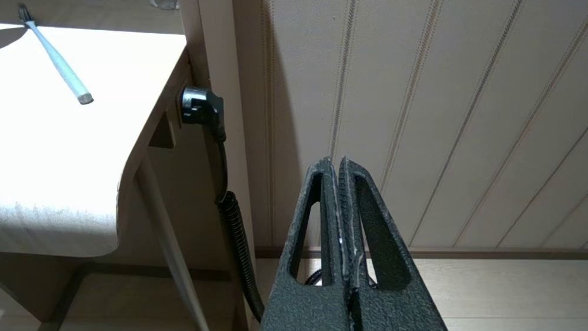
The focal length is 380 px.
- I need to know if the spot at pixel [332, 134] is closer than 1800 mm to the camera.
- yes
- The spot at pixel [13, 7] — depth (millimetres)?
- The spot at pixel [13, 7] sits about 432 mm away.
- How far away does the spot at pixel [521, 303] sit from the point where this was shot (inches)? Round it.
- Approximately 42 in.
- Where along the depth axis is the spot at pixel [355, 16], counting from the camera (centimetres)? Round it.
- The spot at pixel [355, 16] sits about 65 cm away.
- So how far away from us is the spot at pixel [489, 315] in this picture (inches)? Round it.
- 41 in or so.
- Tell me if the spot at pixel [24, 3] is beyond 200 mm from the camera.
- yes
